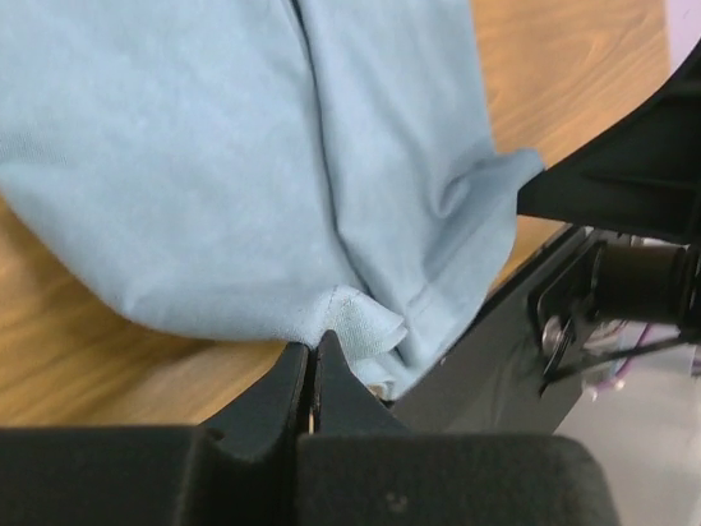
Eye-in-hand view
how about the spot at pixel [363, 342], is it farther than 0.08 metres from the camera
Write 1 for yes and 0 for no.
1
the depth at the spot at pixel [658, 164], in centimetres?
22.0 centimetres
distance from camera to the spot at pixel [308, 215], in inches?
8.2 inches
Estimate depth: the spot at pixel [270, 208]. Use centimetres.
19.6 centimetres
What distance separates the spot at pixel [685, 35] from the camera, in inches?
21.5 inches
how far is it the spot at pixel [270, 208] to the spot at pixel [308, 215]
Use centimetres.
1.9 centimetres
